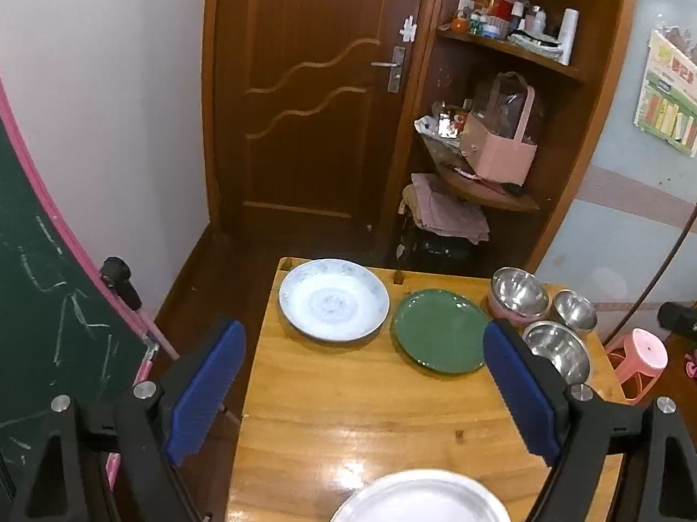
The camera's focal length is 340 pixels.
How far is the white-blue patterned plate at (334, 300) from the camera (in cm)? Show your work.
Actual size ≈ 18.0 cm
Edge pixels: (278, 292), (388, 309)
Apparent size = √((388 − 278)² + (309 − 292)²) = 111 px
Distance from the camera = focal length × actual size / apparent size = 340 × 18.0 / 111 = 55.1 cm
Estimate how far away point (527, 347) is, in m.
0.089
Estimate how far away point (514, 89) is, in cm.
83.5
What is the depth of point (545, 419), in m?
0.063
